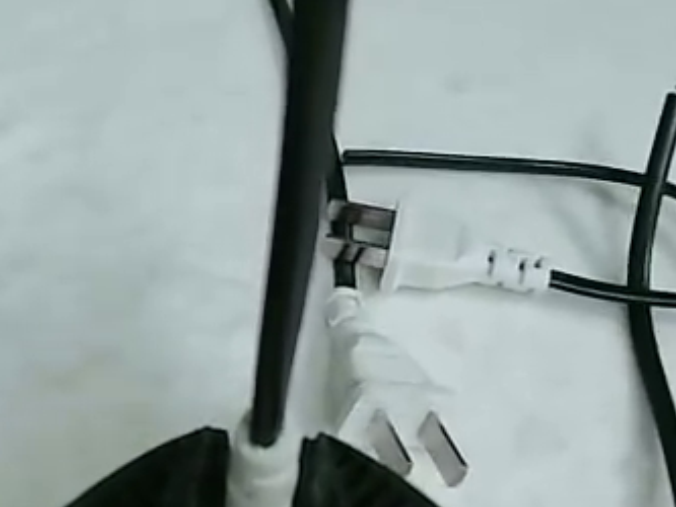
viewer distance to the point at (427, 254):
22.0 centimeters
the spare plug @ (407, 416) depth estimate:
18.4 centimeters
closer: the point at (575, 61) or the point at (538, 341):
The point at (538, 341)
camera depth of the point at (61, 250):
22.8 centimeters
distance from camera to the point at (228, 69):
28.4 centimeters
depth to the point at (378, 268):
22.1 centimeters
